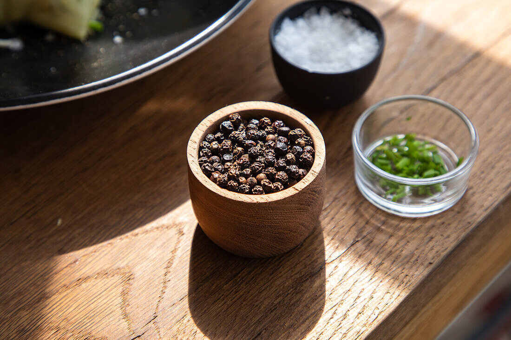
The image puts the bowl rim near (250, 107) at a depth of 34.7 centimeters.
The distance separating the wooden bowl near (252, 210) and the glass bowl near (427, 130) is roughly 13.9 centimeters.
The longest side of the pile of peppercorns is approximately 5.2 centimeters.
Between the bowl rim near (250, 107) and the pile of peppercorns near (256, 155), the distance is 2.9 centimeters.
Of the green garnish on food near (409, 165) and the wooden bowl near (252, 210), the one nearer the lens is the wooden bowl.
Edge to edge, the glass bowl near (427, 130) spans 6.7 centimeters.
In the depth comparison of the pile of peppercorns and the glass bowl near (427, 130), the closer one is the pile of peppercorns.
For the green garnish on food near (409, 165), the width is 4.6 centimeters.
